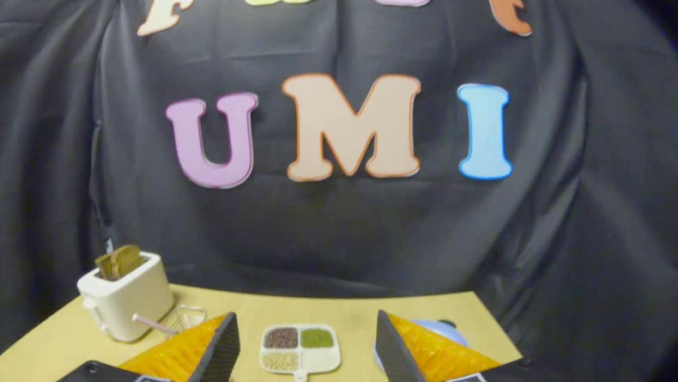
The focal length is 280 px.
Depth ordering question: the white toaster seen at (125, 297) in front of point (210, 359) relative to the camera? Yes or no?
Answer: No.
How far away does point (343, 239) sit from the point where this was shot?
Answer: Approximately 77 centimeters.
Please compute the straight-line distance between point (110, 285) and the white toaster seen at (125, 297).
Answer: Approximately 4 centimeters.
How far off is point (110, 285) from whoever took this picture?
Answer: Approximately 39 centimeters.
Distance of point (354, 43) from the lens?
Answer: Approximately 66 centimeters.
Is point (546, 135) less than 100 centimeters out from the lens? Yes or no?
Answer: Yes.
